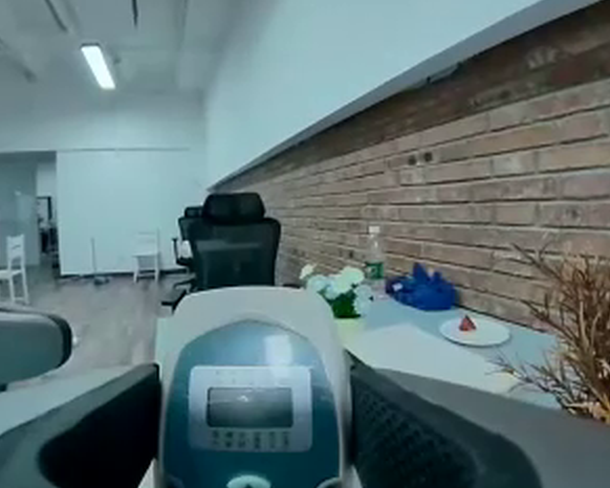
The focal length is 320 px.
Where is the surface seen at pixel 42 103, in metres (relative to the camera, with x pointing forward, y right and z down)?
(3.522, -3.943, -2.107)

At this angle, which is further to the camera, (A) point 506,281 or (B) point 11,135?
(B) point 11,135

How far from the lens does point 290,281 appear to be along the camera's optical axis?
2.095 metres

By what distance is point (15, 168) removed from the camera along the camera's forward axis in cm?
372.9

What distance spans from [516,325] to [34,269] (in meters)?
5.887

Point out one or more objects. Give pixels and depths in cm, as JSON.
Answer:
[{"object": "remote control", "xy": [252, 478], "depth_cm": 7.4}]

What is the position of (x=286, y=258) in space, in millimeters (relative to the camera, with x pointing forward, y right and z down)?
(2139, -125, 101)

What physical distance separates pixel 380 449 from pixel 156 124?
520.6 cm

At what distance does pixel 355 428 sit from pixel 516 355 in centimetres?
65.3

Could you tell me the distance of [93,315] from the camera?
2.785 meters

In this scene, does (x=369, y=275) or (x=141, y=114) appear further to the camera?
(x=141, y=114)

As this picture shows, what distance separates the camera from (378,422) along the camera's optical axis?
0.261 ft

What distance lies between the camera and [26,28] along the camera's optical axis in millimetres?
2175

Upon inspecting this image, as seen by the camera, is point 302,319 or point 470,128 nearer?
point 302,319

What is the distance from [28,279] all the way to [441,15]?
18.486 feet

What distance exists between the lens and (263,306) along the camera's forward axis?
0.094m

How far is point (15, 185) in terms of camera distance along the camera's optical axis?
3.763m

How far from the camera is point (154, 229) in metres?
4.414
